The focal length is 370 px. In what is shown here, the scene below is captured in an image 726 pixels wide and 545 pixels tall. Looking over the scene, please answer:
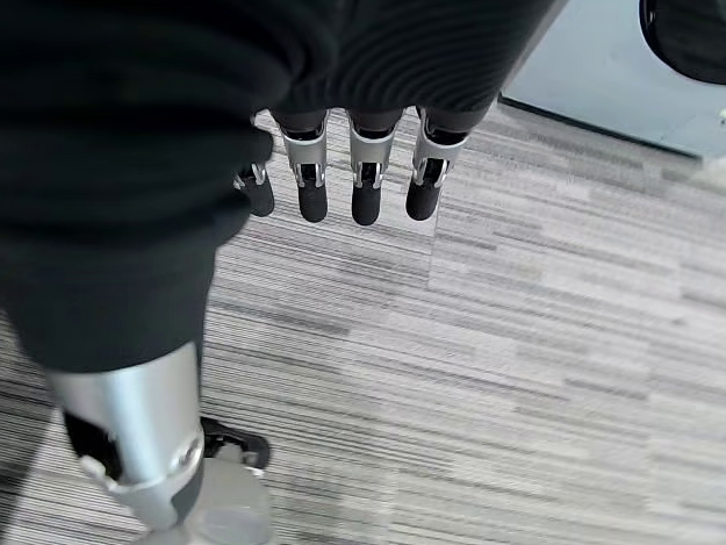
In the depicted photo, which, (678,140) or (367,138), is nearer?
(367,138)

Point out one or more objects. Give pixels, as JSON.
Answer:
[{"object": "striped wood floor", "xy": [546, 343]}]

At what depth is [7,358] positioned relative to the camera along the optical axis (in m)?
0.520

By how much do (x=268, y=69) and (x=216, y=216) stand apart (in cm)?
2.8

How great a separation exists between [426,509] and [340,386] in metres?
0.230

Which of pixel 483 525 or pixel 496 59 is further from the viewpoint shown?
pixel 483 525

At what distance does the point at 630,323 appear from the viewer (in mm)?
731

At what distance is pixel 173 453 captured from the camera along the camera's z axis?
0.234 ft

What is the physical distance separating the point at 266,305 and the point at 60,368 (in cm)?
57.4

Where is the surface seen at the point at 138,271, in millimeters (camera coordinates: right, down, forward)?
(-36, 0, 56)

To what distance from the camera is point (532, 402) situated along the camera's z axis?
0.646 meters

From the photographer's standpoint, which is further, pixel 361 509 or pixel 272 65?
pixel 361 509

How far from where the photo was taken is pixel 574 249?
759 mm

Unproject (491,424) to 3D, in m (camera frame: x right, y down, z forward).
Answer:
(0.217, 0.259, 0.621)

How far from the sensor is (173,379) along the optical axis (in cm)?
6.7

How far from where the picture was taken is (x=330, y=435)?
568 mm

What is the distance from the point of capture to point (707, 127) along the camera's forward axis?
2.545 ft

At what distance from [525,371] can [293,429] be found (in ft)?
1.373
